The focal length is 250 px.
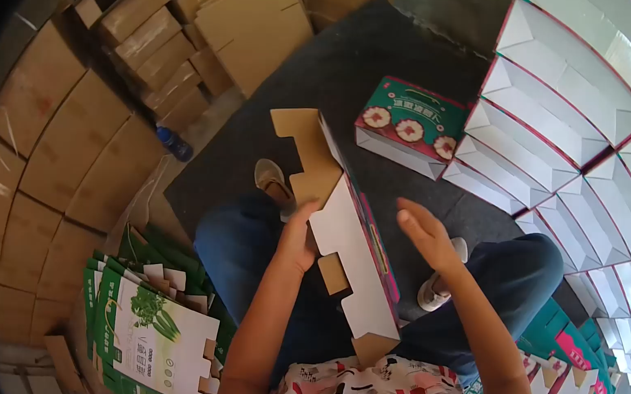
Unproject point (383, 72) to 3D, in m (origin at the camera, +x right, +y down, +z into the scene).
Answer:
(0.298, -0.576, 1.021)

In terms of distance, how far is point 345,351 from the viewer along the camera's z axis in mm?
393

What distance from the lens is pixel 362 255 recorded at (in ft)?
1.28

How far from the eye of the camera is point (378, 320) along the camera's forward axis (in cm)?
35.6

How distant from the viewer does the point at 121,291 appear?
0.54 m

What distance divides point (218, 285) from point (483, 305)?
414mm

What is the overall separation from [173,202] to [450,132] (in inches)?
41.12

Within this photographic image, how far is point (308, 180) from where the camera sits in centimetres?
40.1

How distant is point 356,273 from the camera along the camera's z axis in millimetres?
372

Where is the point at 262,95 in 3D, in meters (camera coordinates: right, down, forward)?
(-0.243, -0.453, 1.037)

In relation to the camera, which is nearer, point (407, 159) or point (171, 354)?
point (171, 354)

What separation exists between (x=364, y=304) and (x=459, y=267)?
0.15 m

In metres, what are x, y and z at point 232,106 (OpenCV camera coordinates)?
(-0.376, -0.403, 1.027)

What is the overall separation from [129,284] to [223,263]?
18.45 inches

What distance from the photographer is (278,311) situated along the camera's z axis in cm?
32.5

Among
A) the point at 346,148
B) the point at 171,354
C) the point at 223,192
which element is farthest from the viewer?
the point at 346,148

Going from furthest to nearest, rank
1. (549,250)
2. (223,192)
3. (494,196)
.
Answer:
(223,192) → (494,196) → (549,250)

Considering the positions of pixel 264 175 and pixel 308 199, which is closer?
pixel 308 199

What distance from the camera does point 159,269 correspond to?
0.65 metres

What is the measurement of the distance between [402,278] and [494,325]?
461mm

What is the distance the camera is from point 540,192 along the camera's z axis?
0.52m

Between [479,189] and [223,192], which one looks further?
[223,192]

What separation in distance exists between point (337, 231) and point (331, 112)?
0.81 m
